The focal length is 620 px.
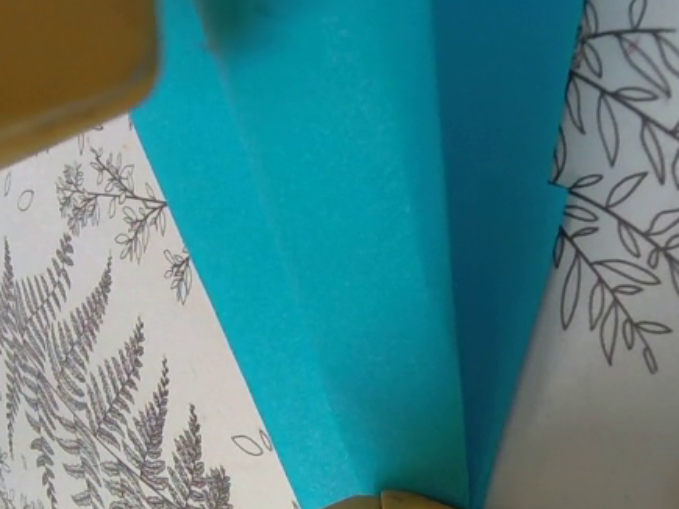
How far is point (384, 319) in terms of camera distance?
81 millimetres

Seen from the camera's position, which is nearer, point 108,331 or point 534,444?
point 534,444

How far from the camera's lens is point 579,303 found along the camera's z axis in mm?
69

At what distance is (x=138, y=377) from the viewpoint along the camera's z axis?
0.476ft

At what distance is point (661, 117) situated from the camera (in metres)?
0.062

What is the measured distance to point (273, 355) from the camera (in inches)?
3.98

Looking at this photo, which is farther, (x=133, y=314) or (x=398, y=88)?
(x=133, y=314)

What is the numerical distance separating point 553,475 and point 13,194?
17.4 centimetres

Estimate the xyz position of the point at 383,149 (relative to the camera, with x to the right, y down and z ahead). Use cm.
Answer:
(0.5, -1.2, 7.3)

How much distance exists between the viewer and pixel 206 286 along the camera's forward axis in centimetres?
11.2

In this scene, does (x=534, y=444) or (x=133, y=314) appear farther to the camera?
(x=133, y=314)

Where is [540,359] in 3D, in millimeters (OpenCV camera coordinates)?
(25, 13, 73)

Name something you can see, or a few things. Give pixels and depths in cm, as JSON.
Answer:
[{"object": "paper", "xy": [347, 239], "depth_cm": 8.0}]

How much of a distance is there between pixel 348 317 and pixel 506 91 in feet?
0.117

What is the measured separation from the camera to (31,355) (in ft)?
0.628

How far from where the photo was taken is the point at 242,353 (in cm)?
10.8

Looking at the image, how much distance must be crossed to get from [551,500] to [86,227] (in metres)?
0.127

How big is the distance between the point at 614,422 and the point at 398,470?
0.032m
